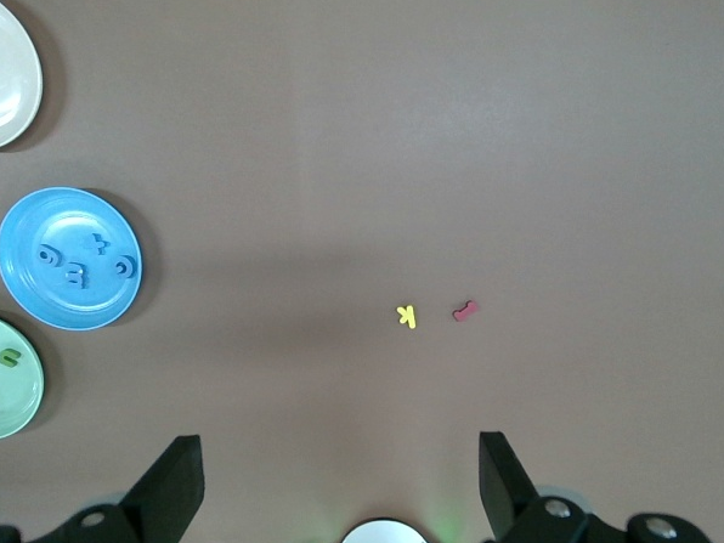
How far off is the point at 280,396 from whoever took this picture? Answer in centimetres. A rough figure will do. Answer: 70 centimetres
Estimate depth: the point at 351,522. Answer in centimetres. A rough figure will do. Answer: 73 centimetres
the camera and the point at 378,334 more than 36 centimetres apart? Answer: Yes
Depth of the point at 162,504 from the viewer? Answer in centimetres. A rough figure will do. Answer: 12 centimetres
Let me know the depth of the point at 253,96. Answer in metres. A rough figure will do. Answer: 0.61 metres
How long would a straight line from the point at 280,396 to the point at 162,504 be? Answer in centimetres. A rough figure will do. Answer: 59 centimetres
